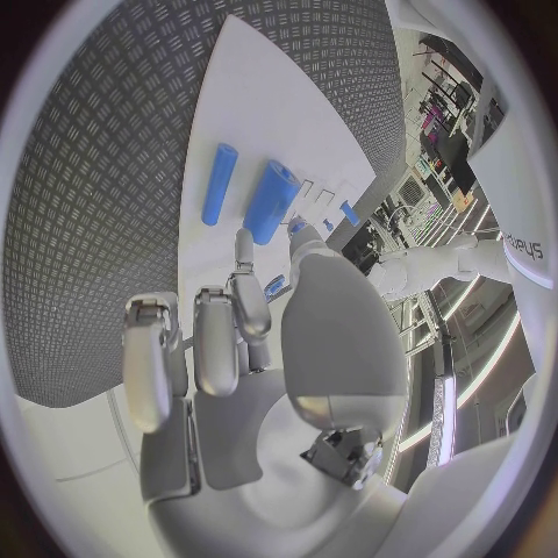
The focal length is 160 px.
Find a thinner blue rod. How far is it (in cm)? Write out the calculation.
Location: (219, 181)
Endpoints: (207, 224), (229, 145)
Size in the image = √((229 − 207)² + (224 − 145)²) = 82 px
Physical size ≈ 4.9 cm
Depth = focal length × physical size / size in the image = 160 × 4.9 / 82 = 9.6 cm
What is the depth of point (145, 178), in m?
0.07
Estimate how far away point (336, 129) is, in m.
0.13
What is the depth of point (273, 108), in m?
0.09
